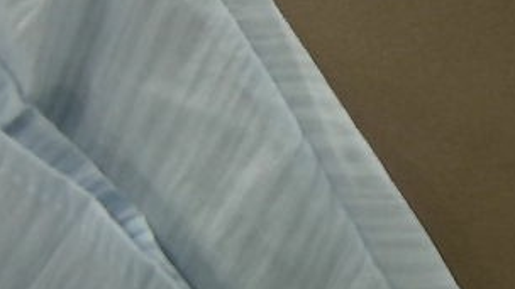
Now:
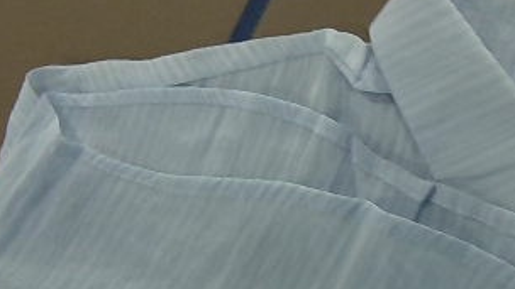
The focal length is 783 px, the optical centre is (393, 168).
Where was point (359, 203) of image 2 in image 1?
out of view
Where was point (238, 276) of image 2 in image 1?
out of view
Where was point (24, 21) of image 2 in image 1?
out of view
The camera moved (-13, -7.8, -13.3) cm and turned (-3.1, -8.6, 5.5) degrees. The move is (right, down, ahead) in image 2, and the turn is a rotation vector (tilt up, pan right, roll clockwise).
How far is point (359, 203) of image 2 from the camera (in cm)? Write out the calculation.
Match in image 1: out of view, so can't triangulate
Estimated depth ≈ 33.7 cm
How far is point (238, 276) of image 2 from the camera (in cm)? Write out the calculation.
Match in image 1: out of view, so can't triangulate
Estimated depth ≈ 35.2 cm
